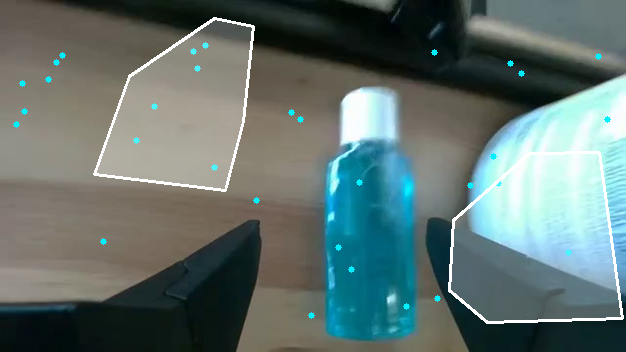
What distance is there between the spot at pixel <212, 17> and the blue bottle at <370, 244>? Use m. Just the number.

0.10

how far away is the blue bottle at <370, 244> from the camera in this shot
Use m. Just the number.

0.11

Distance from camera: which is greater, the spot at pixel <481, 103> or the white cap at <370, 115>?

spot at pixel <481, 103>

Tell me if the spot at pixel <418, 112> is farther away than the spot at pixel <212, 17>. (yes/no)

yes

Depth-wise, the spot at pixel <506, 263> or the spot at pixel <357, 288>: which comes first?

spot at pixel <506, 263>

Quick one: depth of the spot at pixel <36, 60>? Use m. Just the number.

0.11

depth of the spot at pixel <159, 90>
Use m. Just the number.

0.12

